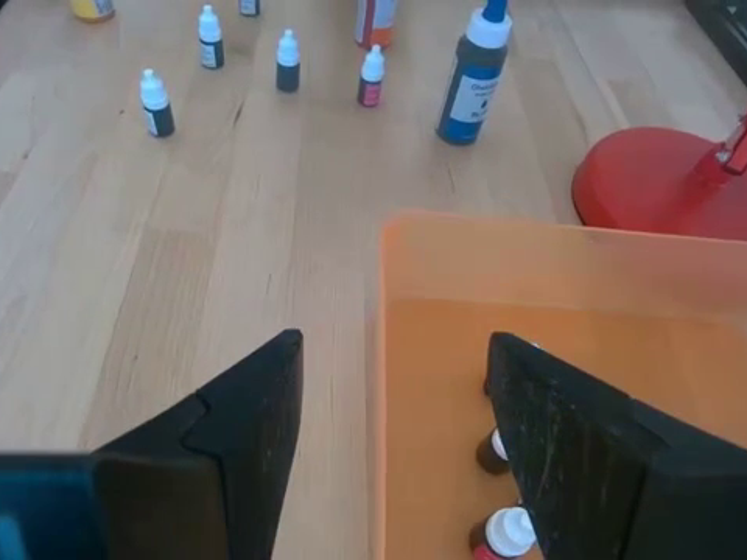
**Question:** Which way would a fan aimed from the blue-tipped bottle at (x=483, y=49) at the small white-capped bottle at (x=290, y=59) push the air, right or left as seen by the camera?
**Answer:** left

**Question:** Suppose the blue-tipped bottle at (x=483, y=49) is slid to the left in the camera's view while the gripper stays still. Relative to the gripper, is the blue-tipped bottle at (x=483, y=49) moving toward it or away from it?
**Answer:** toward it

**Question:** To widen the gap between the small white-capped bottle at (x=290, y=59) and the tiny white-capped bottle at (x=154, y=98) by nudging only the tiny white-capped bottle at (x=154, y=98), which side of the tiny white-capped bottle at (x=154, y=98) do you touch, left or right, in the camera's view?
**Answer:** right

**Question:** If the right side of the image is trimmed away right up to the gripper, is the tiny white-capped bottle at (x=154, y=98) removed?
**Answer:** no

